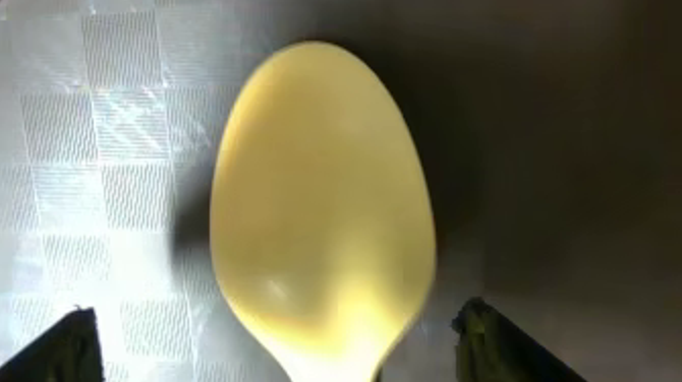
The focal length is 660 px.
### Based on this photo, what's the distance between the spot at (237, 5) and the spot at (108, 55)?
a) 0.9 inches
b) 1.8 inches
a) 0.9 inches

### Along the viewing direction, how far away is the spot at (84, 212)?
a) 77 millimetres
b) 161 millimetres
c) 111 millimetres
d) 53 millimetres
c) 111 millimetres

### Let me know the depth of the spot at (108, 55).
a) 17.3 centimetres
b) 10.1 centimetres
b) 10.1 centimetres

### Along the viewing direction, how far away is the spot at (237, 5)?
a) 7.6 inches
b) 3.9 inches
b) 3.9 inches

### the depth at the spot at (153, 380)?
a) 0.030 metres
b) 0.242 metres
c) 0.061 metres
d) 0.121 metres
d) 0.121 metres

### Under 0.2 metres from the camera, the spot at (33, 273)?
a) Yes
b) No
a) Yes

